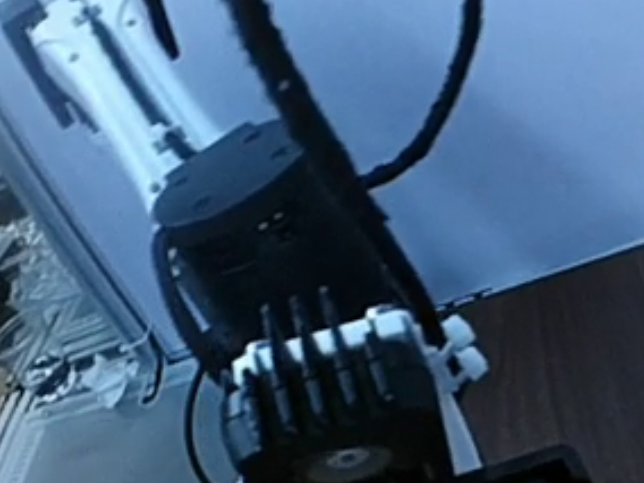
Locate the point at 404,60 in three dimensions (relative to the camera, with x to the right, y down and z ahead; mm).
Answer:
(69, -157, 653)

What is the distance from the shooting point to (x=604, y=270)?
2.165 feet

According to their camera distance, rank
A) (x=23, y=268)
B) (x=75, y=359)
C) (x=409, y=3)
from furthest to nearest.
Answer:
(x=23, y=268), (x=75, y=359), (x=409, y=3)

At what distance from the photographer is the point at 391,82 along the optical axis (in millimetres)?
665

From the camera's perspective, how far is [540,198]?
0.714m

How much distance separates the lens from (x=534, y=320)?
0.650 m

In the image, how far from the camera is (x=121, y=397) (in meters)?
0.829

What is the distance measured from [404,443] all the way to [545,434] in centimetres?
45.5

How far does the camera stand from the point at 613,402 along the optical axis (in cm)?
53.7

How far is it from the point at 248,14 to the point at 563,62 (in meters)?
0.574

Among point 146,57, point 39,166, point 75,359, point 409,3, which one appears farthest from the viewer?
point 75,359

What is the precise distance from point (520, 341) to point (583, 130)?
8.04 inches

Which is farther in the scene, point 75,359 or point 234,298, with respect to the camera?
point 75,359

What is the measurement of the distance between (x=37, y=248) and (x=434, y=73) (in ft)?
2.458

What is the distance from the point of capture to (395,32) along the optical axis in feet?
2.100

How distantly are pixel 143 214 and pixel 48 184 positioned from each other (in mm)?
104

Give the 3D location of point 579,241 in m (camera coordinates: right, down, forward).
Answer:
(0.255, 0.000, 0.735)

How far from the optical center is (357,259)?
0.217 m

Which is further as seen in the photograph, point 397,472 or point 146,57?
point 146,57

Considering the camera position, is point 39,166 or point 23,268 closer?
point 39,166

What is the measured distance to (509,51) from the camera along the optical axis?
0.638m

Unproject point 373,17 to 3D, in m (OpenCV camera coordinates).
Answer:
(0.040, -0.189, 0.633)

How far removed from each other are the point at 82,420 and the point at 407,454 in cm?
78.5
